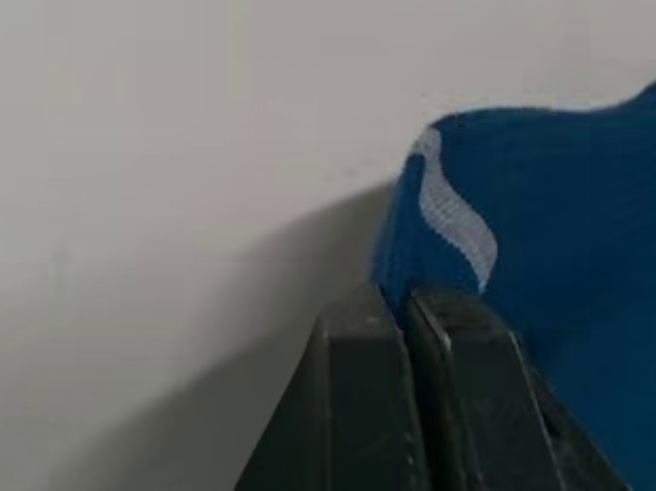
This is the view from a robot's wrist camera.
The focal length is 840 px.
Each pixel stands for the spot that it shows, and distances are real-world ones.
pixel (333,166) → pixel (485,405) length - 4 inches
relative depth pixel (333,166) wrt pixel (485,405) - 4 inches
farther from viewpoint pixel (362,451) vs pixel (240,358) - pixel (240,358)
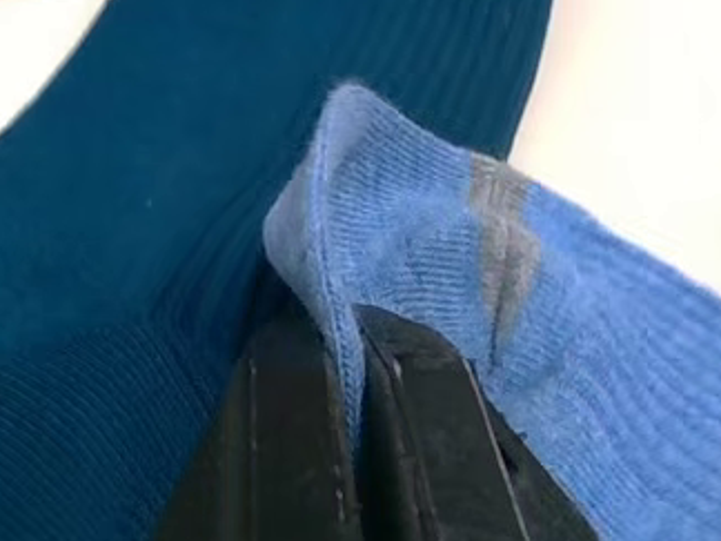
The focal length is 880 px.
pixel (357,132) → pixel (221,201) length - 1 inch
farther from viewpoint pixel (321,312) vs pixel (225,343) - pixel (225,343)
